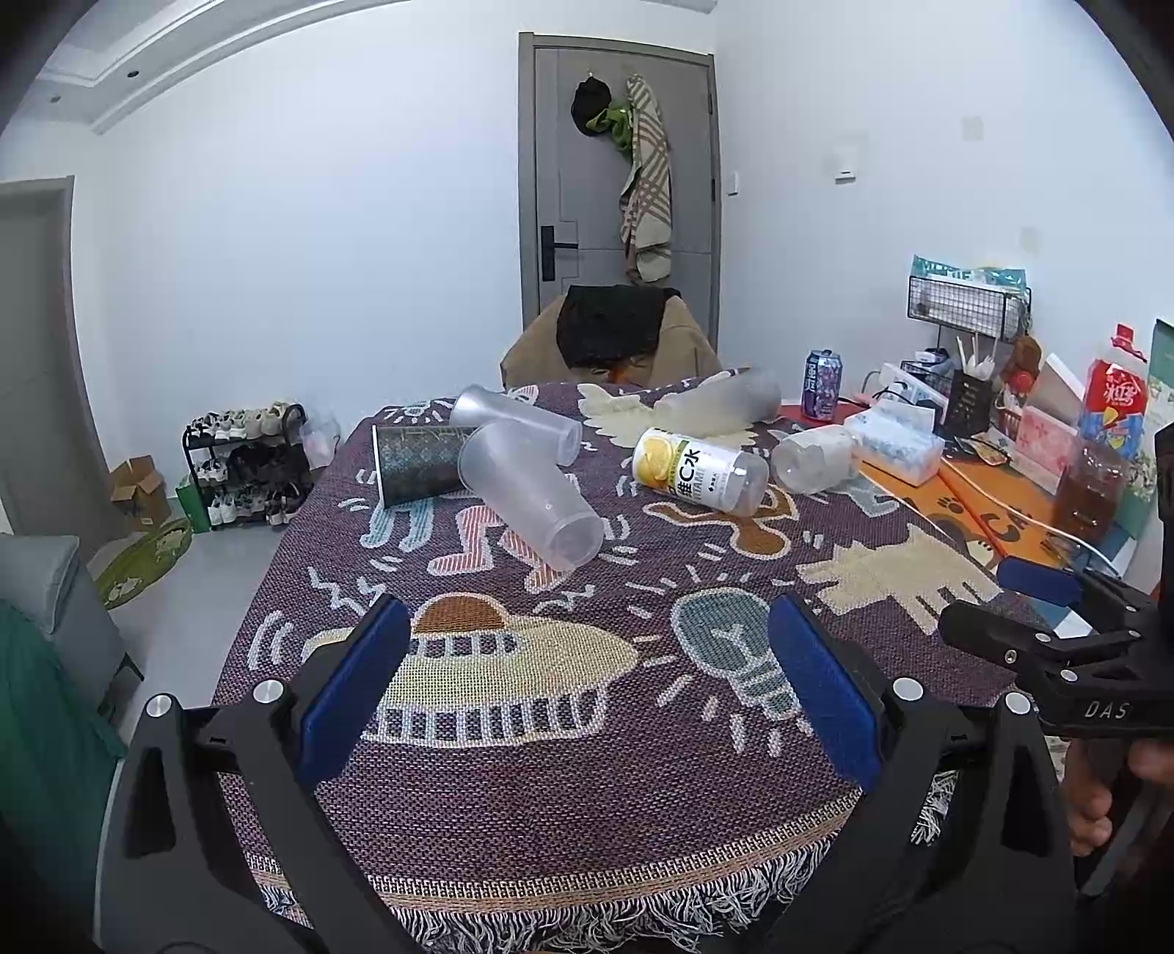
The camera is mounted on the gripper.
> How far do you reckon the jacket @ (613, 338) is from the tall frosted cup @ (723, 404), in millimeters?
599 millimeters.
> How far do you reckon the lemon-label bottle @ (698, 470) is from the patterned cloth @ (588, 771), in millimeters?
290 millimeters.
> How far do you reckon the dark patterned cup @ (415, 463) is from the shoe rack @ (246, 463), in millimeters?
1743 millimeters.
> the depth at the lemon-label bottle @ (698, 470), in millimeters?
420 millimeters.
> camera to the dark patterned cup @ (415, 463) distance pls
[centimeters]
42.7 centimeters.
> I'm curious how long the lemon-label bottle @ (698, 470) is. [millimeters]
138 millimeters.
